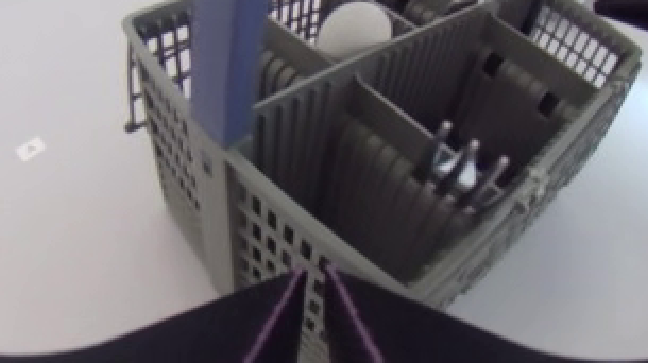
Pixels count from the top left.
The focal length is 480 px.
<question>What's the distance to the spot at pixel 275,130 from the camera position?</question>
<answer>169 mm</answer>
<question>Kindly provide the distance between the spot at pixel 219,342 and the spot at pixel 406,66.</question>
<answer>167 mm</answer>
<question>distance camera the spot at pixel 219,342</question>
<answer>60 mm</answer>
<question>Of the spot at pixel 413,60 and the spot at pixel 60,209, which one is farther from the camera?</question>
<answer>the spot at pixel 60,209</answer>
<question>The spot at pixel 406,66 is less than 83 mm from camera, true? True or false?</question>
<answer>false</answer>
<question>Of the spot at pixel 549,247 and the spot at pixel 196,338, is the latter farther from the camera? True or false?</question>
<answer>false</answer>
